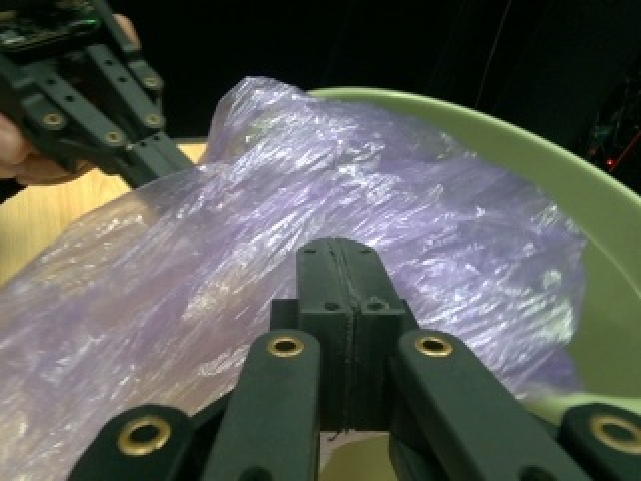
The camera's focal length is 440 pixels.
| the point at (85,119)/the point at (497,77) farther from lens | The point at (497,77) |
| the point at (589,39) or the point at (115,125) farther away | The point at (589,39) |
| the point at (253,379) camera range | 60 millimeters |
| distance camera to the point at (13,157) | 178 millimeters |
| the point at (541,57) depth value | 1462 millimeters |
| the point at (13,157) to the point at (589,39) dist | 1630 millimeters |
